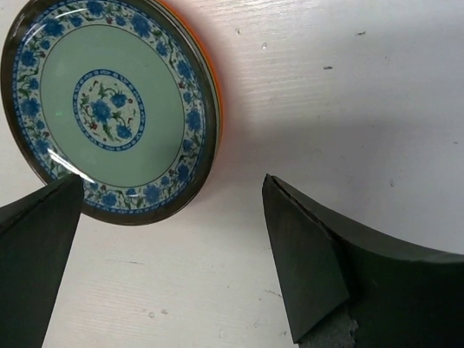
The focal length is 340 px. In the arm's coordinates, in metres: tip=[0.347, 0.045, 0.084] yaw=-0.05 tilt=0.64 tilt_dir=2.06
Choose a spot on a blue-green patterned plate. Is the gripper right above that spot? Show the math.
Blue-green patterned plate: at (110, 96)
Spot straight below the gripper: (205, 147)
Error right in the picture: about -0.064 m
Error up in the picture: about 0.022 m
Picture right, in the arm's axes = (cos(yaw), sin(yaw)) = (cos(-0.05), sin(-0.05)) = (0.999, -0.050)
Picture up, in the arm's axes = (-sin(yaw), cos(yaw)) = (0.050, 0.999)
Move = error right * picture right + error up * picture up = -0.064 * (0.999, -0.050) + 0.022 * (0.050, 0.999) = (-0.063, 0.025) m
New position = tip + move = (0.347, 0.045) + (-0.063, 0.025) = (0.284, 0.070) m
Length of the move = sqrt((-0.063)^2 + 0.025^2) = 0.068 m
Lined up (within 0.02 m)? 0.068 >= 0.02, so no
